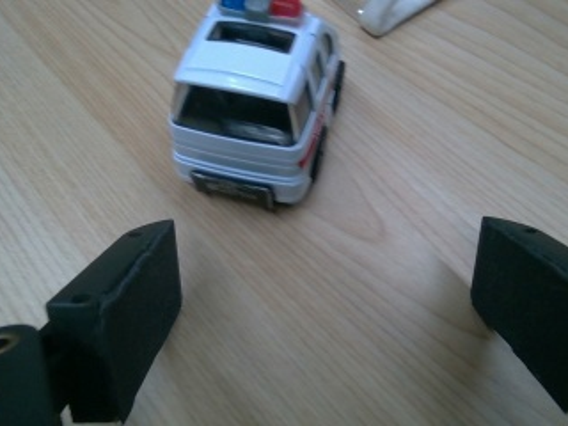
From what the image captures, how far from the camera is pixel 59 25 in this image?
16.0 centimetres

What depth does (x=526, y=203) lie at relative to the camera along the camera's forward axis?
11.5cm

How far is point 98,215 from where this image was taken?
11.8 cm

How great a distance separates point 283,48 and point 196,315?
72mm

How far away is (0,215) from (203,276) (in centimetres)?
6.7

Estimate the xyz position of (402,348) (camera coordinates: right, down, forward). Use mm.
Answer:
(30, 34, 97)

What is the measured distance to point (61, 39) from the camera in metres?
0.156

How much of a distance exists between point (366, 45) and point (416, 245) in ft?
0.278

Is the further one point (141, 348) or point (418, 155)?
point (418, 155)

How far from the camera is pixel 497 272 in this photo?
7.9 centimetres

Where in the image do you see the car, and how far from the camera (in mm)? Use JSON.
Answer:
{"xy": [256, 98], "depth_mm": 96}

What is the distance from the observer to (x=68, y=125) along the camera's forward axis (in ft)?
0.442

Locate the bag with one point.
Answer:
[384,13]

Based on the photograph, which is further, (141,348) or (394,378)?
(394,378)

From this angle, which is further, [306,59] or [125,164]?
[125,164]

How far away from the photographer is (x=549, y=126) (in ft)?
0.422

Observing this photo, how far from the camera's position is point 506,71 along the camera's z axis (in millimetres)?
141

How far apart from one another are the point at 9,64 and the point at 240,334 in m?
0.139

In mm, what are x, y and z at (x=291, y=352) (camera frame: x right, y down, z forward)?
(2, 35, 98)
